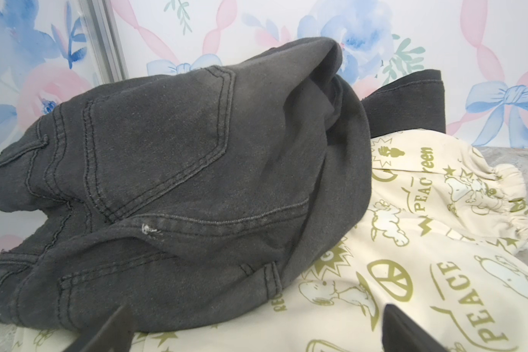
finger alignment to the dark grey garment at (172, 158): 0.062 m left and 0.007 m up
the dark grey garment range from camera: 0.199 m
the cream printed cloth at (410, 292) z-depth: 0.173 m
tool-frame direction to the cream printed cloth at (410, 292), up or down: down
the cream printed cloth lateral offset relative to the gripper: 0.106 m right
